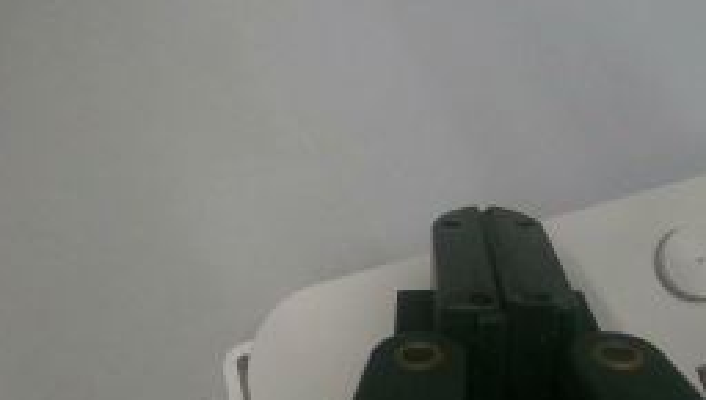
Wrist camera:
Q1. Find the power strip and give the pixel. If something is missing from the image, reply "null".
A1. null

Q2. Depth reading at the round button in inches? Leave out the unit. If something is missing from the image, reply "null".
A2. 4.1

